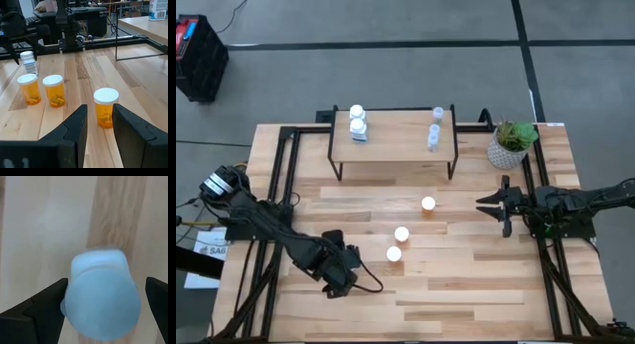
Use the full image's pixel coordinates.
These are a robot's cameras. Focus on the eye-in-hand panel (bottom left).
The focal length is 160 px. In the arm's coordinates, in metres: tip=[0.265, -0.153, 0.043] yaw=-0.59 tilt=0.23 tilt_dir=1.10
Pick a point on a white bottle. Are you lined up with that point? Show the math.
White bottle: at (103, 292)
Going straight down, the gripper lands at: (107, 285)
Gap right in the image ≈ -0.004 m
Gap up in the image ≈ 0.006 m (measured parallel to the ground, though from here the point appears below the landing spot)
Image right, in the arm's axes = (cos(yaw), sin(yaw)) = (cos(-0.59), sin(-0.59)) = (0.831, -0.556)
Image up, in the arm's axes = (-sin(yaw), cos(yaw)) = (0.556, 0.831)
Move = gap right × image right + gap up × image up = -0.004 × (0.831, -0.556) + 0.006 × (0.556, 0.831) = (0.000, 0.007) m
New position = tip + move = (0.265, -0.153) + (0.000, 0.007) = (0.265, -0.146) m
Length of the move = √(0.000² + 0.007²) = 0.007 m
Lined up (within 0.02 m)? 0.007 < 0.02, so yes
